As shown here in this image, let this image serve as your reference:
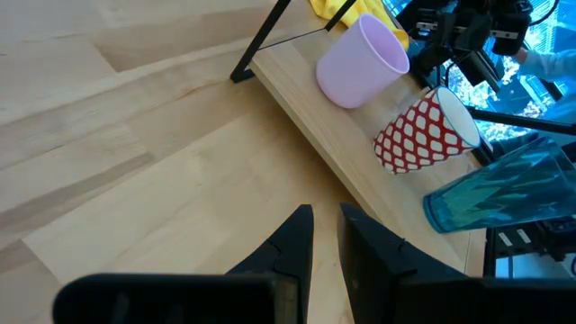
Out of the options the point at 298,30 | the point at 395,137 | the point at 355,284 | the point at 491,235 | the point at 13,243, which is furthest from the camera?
the point at 491,235

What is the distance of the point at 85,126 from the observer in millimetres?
233

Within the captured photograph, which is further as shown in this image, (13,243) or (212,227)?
(212,227)

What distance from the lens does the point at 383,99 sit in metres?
0.595

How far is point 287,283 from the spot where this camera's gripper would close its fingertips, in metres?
0.066

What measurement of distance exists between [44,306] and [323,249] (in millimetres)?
245

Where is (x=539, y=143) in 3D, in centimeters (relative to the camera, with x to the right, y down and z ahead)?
(28.6, -2.5, 33.1)

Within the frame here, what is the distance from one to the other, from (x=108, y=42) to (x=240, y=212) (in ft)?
0.679

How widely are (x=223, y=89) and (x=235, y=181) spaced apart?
0.116 m

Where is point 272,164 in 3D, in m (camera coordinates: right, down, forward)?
(-0.021, -0.001, 0.340)

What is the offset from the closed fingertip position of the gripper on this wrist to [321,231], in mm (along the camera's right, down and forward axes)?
(26, 59, 233)

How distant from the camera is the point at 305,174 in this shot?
1.208 ft

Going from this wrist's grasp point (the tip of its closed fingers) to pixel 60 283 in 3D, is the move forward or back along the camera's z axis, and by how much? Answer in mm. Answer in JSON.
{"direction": "forward", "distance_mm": 75}

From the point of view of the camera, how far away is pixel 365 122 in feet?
1.379

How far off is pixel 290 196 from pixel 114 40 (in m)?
0.239

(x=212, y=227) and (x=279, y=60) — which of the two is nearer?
(x=212, y=227)

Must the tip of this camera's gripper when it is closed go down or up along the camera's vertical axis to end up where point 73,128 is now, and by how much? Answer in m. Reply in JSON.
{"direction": "up", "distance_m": 0.048}

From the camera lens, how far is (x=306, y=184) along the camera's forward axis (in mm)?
362

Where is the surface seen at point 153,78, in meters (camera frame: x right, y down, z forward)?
(-0.138, -0.087, 0.291)

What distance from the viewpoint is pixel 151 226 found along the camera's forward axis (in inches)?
9.14

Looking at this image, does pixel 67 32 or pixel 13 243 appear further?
pixel 67 32

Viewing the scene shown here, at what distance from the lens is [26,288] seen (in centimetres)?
17.5

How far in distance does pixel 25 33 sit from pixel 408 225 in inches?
17.24

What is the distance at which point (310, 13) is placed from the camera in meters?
0.561

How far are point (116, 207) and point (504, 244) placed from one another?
0.972 meters

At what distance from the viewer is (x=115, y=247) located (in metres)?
0.211

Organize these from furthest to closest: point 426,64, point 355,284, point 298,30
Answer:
point 426,64
point 298,30
point 355,284
